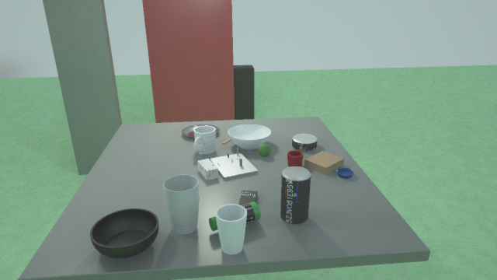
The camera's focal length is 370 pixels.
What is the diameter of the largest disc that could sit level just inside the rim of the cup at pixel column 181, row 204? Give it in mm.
73 millimetres
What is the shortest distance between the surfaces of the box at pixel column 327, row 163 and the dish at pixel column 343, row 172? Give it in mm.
16 millimetres
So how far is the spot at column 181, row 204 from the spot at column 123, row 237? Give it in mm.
152 millimetres
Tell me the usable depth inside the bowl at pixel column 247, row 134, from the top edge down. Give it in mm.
45 millimetres
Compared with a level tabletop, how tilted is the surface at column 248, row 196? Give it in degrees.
0°
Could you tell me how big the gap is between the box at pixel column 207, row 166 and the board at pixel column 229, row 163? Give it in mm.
10 millimetres
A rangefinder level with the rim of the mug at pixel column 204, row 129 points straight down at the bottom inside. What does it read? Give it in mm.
72 millimetres
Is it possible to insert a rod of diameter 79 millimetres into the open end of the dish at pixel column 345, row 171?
no
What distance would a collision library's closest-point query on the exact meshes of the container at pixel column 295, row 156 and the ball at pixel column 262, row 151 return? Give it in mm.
69 millimetres
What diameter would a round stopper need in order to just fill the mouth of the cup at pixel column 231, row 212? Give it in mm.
57 millimetres
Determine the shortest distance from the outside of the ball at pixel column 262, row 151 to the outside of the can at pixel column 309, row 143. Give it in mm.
96 millimetres
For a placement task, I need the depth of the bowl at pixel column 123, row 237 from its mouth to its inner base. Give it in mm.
41 millimetres
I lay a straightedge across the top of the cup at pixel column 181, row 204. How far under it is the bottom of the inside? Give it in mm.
109 millimetres
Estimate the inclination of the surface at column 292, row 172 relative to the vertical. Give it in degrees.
90°
